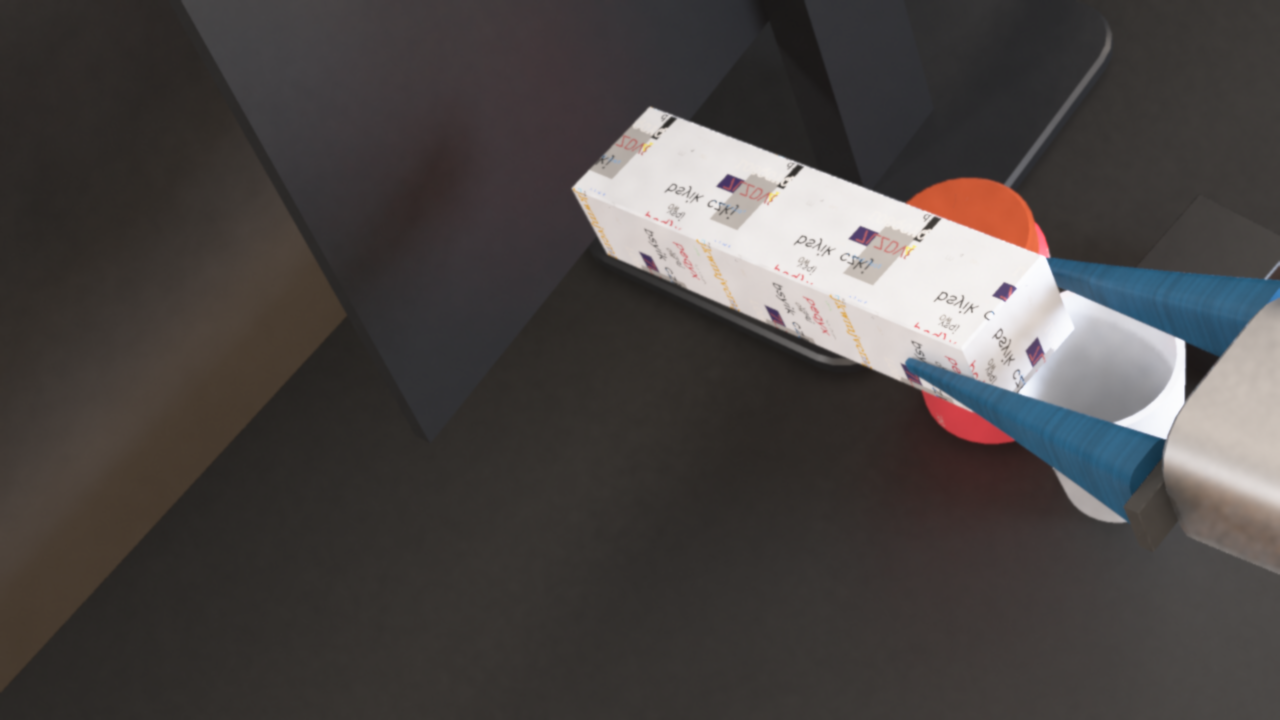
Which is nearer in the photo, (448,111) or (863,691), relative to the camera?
(448,111)

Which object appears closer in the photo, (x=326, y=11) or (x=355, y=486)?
(x=326, y=11)

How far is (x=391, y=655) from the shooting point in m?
1.325

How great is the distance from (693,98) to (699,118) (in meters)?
0.146

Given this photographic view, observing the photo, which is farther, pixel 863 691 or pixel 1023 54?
pixel 1023 54

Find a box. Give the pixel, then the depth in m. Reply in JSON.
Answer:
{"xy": [823, 256], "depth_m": 1.039}

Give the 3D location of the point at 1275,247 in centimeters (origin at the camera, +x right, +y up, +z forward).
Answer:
(26.0, 4.6, 127.0)

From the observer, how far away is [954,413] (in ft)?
4.241

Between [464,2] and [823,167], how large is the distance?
0.960 ft

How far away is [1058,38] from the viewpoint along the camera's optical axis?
4.630ft

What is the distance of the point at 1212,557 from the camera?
1.253 metres

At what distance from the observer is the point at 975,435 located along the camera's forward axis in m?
1.300

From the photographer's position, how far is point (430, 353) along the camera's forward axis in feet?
3.974

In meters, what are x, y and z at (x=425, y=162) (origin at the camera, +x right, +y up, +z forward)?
(-0.080, 0.074, 1.161)

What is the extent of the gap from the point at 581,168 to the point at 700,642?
8.07 inches

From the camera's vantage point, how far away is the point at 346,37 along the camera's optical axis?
1.096m

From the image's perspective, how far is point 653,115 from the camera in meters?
1.121

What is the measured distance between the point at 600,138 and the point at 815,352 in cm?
15.9
